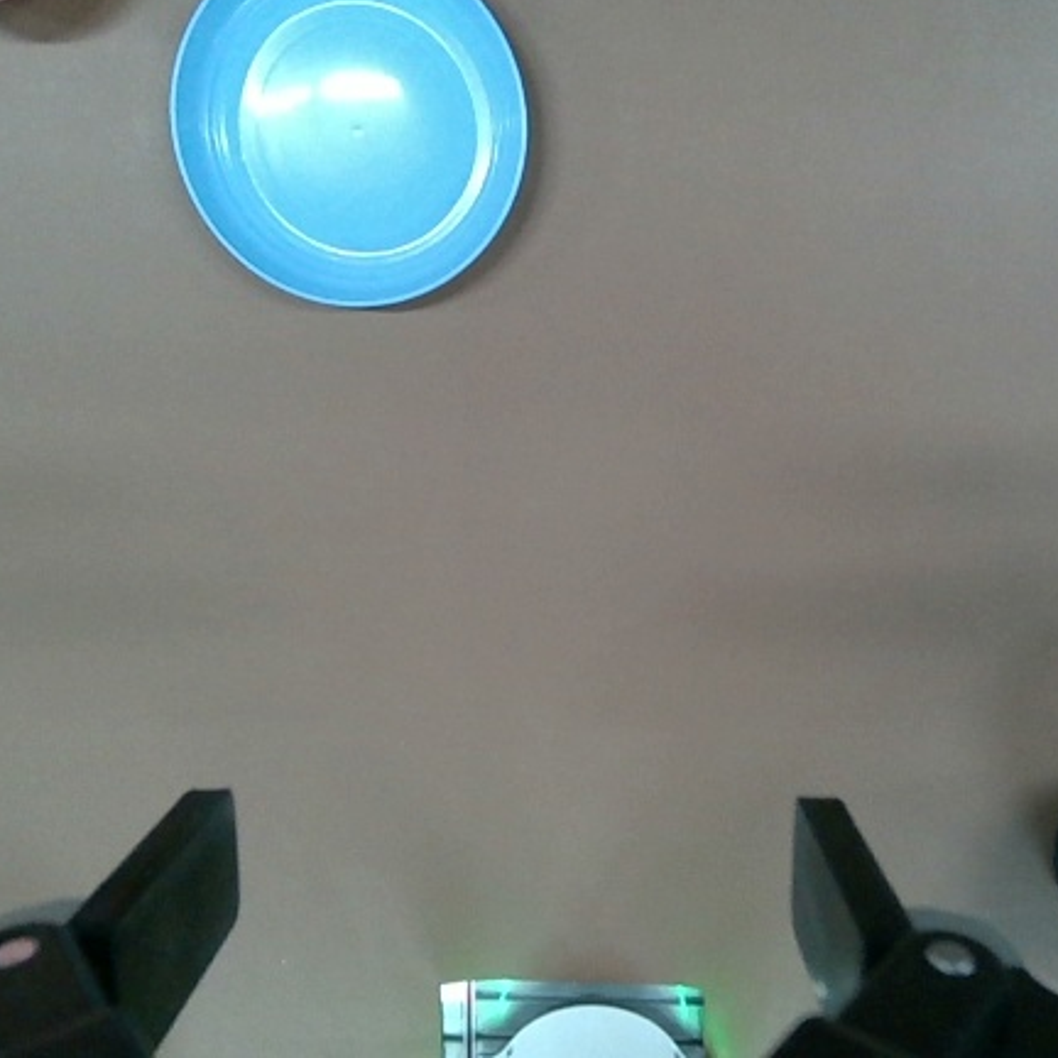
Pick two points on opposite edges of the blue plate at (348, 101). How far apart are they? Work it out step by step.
Actual span: about 19.9 cm
Edge pixels: (172, 120), (525, 120)
Span in pixels = 525 - 172 = 353 px
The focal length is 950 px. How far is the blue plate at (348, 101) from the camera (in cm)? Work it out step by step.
Distance from the camera = focal length * actual span / span in pixels = 950 * 19.9 / 353 = 53.6 cm
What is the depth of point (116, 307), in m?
0.577
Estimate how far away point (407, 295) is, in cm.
55.8
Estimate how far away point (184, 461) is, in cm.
60.1
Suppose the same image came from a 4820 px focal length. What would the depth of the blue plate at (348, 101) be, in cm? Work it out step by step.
Distance from the camera = focal length * actual span / span in pixels = 4820 * 19.9 / 353 = 271.7 cm
